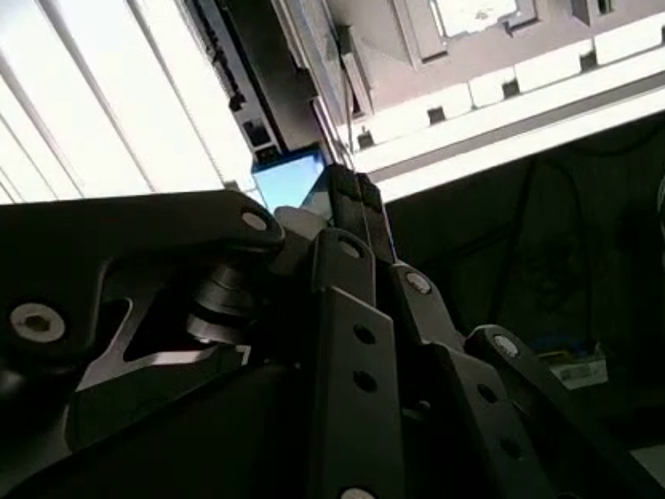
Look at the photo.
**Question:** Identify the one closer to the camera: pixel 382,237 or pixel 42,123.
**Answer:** pixel 382,237

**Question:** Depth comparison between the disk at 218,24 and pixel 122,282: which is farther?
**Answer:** disk at 218,24

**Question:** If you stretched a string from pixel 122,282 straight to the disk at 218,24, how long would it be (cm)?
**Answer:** 9.1

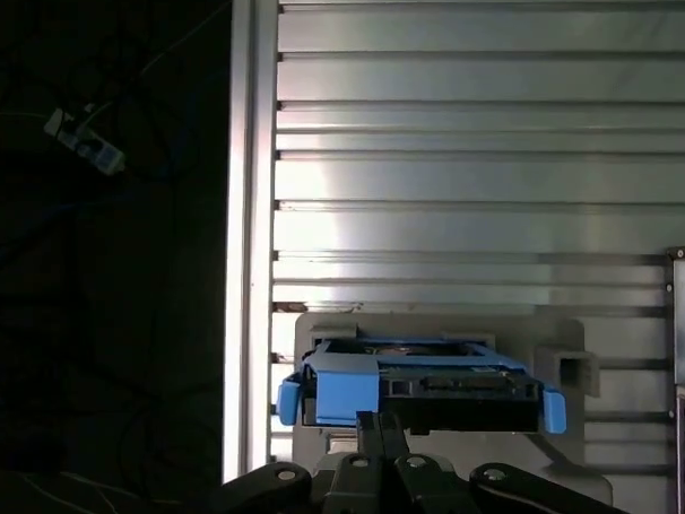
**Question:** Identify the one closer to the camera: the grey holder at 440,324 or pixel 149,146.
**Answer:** grey holder at 440,324

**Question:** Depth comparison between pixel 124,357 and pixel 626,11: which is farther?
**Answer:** pixel 124,357

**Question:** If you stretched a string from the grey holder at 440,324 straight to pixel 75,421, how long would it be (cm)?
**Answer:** 123.1

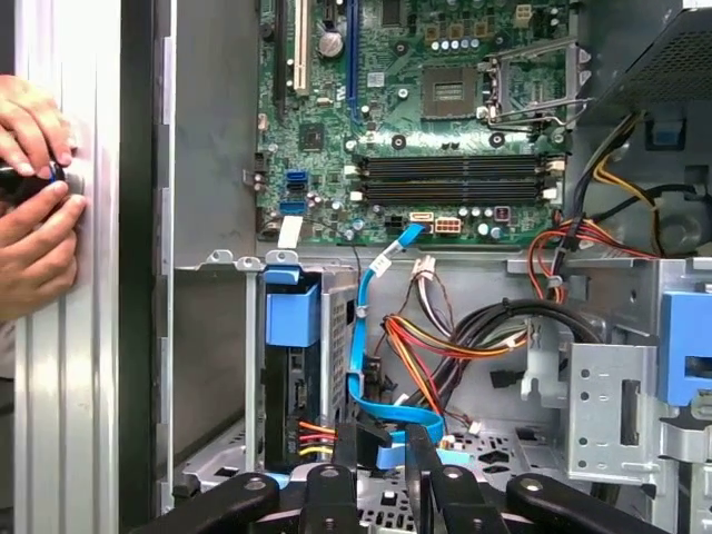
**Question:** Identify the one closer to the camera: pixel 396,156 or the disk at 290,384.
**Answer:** disk at 290,384

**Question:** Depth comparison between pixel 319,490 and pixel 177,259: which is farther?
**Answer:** pixel 177,259

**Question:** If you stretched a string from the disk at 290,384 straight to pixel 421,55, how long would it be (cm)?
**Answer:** 27.4

